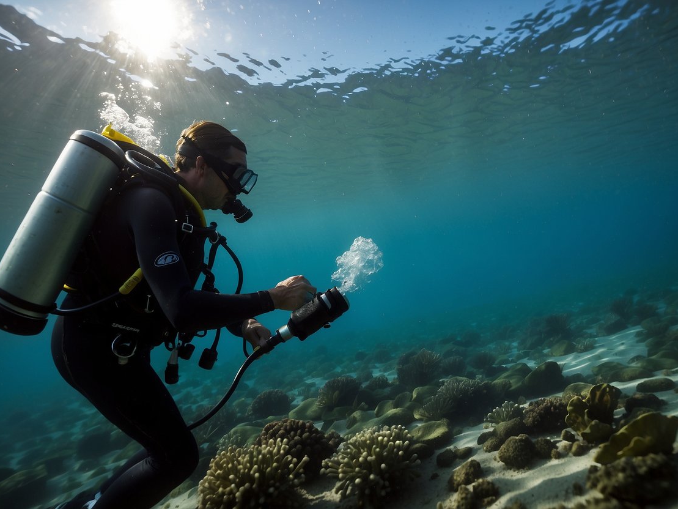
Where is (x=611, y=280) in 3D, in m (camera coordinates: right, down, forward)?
(26.46, 2.52, 28.94)

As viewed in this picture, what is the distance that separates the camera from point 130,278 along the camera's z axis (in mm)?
2307

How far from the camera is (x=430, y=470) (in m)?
3.55

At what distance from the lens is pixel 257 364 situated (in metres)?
23.6

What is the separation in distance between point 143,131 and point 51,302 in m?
18.6

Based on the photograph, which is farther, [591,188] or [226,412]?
[591,188]

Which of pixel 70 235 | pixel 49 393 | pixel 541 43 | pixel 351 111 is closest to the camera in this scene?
pixel 70 235

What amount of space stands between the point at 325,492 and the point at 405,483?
3.08 ft

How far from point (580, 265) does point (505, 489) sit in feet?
299

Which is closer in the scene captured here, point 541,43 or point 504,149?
point 541,43

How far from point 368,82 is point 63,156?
1546cm

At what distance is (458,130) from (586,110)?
911 cm

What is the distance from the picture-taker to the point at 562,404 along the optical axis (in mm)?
3706

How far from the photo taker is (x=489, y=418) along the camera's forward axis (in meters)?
4.88

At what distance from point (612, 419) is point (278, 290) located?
3711 mm

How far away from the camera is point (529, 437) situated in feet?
11.1

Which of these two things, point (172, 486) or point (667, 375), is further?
point (667, 375)

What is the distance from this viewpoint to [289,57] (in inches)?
505

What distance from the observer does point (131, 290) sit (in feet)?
7.72

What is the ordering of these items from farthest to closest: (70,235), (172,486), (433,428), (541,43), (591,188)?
(591,188) → (541,43) → (433,428) → (172,486) → (70,235)

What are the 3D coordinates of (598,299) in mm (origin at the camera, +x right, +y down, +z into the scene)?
(17173, 2964, 19733)

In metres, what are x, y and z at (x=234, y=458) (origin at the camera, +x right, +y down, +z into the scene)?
(-1.13, 2.21, 3.32)

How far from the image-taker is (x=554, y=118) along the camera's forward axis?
886 inches
